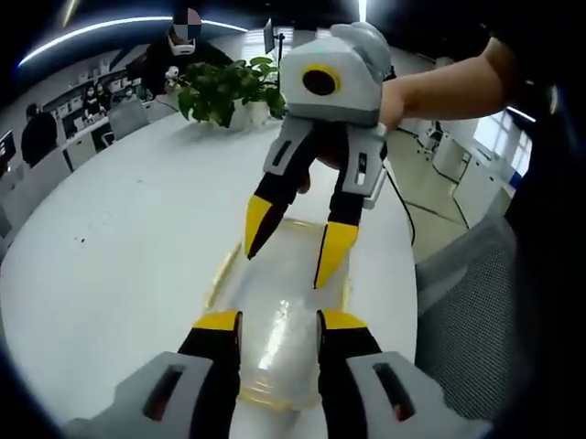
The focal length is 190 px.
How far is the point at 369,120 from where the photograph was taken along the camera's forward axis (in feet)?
0.403

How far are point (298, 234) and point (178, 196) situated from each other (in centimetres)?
25.0

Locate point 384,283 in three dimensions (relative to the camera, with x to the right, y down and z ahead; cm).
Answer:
(13.6, 8.8, 24.1)

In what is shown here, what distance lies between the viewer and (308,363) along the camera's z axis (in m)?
0.163

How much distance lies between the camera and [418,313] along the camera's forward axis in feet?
0.748

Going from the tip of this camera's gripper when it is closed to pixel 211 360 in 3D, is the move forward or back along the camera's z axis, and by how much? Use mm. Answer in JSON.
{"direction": "back", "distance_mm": 70}

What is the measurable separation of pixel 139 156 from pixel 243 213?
48.6 cm

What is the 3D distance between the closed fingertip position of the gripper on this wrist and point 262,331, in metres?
0.098

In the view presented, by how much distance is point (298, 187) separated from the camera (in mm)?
178

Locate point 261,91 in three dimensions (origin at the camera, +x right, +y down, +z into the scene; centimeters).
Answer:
(-8.7, -42.3, 52.4)

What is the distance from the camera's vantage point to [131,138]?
2.079ft

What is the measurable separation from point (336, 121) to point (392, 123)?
65mm

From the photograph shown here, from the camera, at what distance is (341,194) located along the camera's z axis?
0.130m

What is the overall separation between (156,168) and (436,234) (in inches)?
78.99

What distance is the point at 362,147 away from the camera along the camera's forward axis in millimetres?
130

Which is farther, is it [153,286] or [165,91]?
[165,91]

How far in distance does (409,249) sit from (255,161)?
39.1 cm

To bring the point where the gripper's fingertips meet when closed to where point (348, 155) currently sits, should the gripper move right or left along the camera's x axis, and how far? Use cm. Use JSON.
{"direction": "right", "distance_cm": 4.8}

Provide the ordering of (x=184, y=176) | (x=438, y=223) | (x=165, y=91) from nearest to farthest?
(x=184, y=176), (x=165, y=91), (x=438, y=223)

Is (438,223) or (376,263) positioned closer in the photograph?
(376,263)

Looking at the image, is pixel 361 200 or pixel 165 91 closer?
pixel 361 200

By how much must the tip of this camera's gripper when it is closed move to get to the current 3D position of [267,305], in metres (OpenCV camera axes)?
(-0.021, 0.049, 0.086)

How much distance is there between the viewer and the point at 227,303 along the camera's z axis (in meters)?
0.207

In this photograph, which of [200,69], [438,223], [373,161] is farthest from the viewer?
[438,223]

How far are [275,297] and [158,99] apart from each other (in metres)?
1.438

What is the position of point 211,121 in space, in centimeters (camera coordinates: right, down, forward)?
(-30.8, -40.4, 66.6)

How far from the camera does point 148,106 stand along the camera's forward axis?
1.871m
